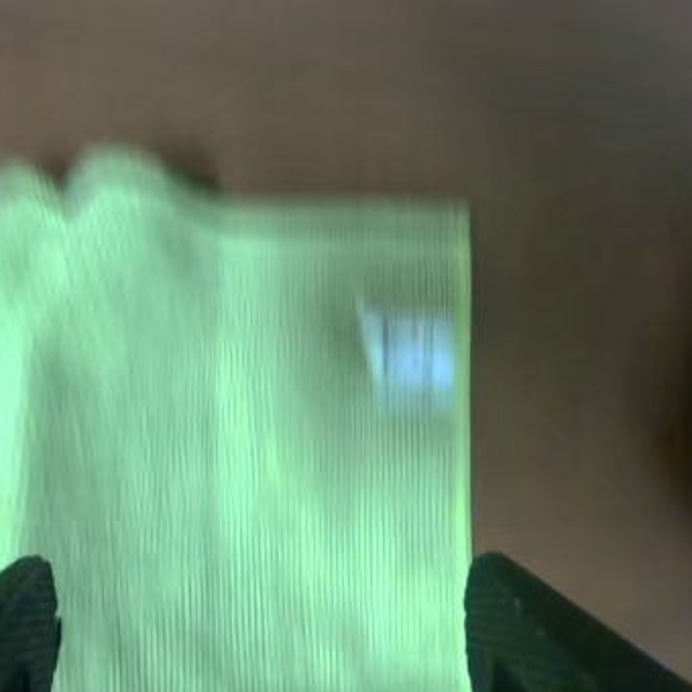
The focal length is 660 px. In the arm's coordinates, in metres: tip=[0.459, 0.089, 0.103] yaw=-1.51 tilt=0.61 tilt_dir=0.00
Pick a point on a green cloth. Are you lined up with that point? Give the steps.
Green cloth: pixel (70, 389)
Going straight down, the gripper lands at: (237, 541)
Offset right in the image: about -0.052 m
Offset up in the image: about 0.046 m
Image right, in the arm's axes = (cos(yaw), sin(yaw)) = (cos(-1.51), sin(-1.51)) = (0.061, -0.998)
Image up, in the arm's axes = (-sin(yaw), cos(yaw)) = (0.998, 0.061)
Move = offset right * image right + offset up * image up = -0.052 * (0.061, -0.998) + 0.046 * (0.998, 0.061) = (0.043, 0.055) m
New position = tip + move = (0.459, 0.089) + (0.043, 0.055) = (0.502, 0.144) m
Distance to move = sqrt(0.043^2 + 0.055^2) = 0.070 m
Lined up (within 0.02 m)? 0.070 >= 0.02, so no
